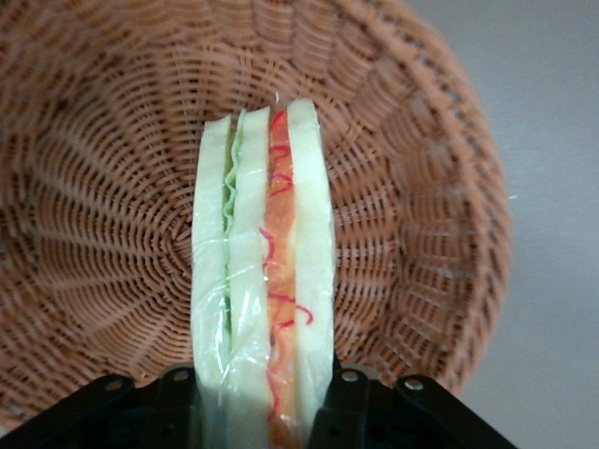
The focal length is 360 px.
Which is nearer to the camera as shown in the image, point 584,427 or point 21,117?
point 21,117

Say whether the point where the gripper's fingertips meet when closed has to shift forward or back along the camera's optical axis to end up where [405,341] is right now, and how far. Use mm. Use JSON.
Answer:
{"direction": "forward", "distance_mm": 39}

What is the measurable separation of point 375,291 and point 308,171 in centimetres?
11.1

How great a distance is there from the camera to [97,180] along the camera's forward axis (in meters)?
0.20

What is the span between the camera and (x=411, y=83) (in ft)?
0.48

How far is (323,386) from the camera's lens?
112 millimetres

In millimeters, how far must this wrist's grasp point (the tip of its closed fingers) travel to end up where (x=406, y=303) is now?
83

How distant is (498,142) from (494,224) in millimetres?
68

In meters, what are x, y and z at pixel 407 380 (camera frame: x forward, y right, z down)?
(0.113, 0.033, 0.047)

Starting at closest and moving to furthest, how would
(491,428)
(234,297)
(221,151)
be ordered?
(491,428) < (234,297) < (221,151)

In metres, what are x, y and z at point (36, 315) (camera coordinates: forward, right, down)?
(0.218, -0.161, 0.052)

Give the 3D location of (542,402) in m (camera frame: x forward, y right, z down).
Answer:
(0.251, 0.167, 0.120)

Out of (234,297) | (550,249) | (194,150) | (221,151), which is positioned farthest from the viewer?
(550,249)

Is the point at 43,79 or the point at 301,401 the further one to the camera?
the point at 43,79

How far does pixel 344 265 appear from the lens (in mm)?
206

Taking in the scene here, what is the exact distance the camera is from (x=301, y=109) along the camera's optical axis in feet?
0.47

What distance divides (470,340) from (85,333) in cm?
22.5

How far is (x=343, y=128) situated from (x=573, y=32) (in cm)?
12.6

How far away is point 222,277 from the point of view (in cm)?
11.9

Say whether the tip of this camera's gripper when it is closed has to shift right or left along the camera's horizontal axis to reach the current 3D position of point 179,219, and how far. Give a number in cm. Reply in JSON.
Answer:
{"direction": "left", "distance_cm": 5.8}

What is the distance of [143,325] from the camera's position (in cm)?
22.8

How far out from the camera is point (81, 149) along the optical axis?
0.647ft

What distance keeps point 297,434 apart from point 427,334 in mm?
106

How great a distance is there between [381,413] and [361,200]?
0.12 meters

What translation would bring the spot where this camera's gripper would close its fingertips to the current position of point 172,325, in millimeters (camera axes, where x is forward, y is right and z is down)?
(64, -69, 8)

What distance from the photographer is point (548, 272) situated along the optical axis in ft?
0.73

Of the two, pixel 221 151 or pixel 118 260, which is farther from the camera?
pixel 118 260
